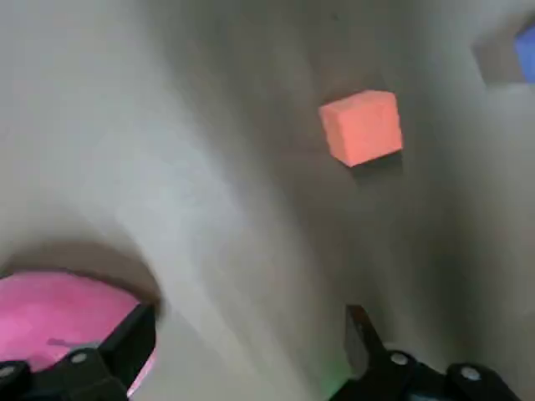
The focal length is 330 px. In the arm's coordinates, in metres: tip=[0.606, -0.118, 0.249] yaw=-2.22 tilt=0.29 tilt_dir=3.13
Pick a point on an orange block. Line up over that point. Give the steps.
Orange block: pixel (361, 127)
Going straight down, the gripper lands at: (229, 175)
Error right in the image: about 0.135 m
Error up in the image: about 0.061 m
Image right, in the arm's axes = (cos(yaw), sin(yaw)) = (cos(-2.22), sin(-2.22)) = (-0.605, -0.797)
Image up, in the arm's axes = (-sin(yaw), cos(yaw)) = (0.797, -0.605)
Move = error right * image right + error up * image up = 0.135 * (-0.605, -0.797) + 0.061 * (0.797, -0.605) = (-0.033, -0.145) m
Goal = tip + move = (0.606, -0.118) + (-0.033, -0.145) = (0.573, -0.263) m
Length of the move = sqrt((-0.033)^2 + (-0.145)^2) = 0.149 m
Lined up before the move (within 0.02 m)? 0.149 >= 0.02, so no
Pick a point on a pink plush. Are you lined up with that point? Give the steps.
Pink plush: pixel (63, 317)
Going straight down, the gripper lands at: (229, 175)
Error right in the image: about -0.170 m
Error up in the image: about -0.108 m
Image right, in the arm's axes = (cos(yaw), sin(yaw)) = (cos(-2.22), sin(-2.22)) = (-0.605, -0.797)
Image up, in the arm's axes = (-sin(yaw), cos(yaw)) = (0.797, -0.605)
Move = error right * image right + error up * image up = -0.170 * (-0.605, -0.797) + (-0.108) * (0.797, -0.605) = (0.017, 0.201) m
Goal = tip + move = (0.606, -0.118) + (0.017, 0.201) = (0.623, 0.083) m
Length of the move = sqrt(0.017^2 + 0.201^2) = 0.202 m
Lined up (within 0.02 m)? 0.202 >= 0.02, so no
